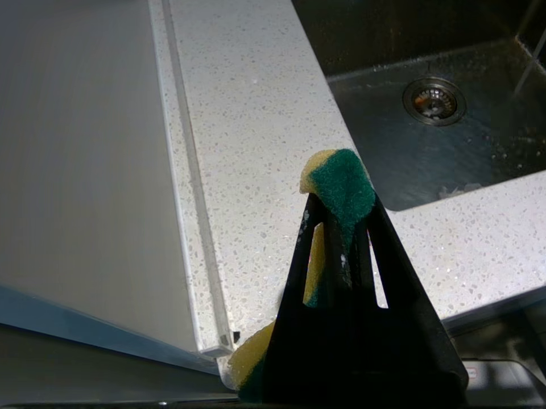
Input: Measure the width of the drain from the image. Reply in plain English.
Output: Close to 0.121 m.
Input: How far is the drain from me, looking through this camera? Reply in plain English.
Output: About 0.709 m.
